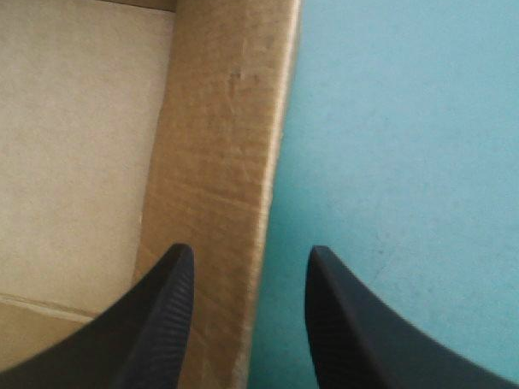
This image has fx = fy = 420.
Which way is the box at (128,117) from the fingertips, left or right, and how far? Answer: 67 mm left
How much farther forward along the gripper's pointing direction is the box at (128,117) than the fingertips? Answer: approx. 129 mm
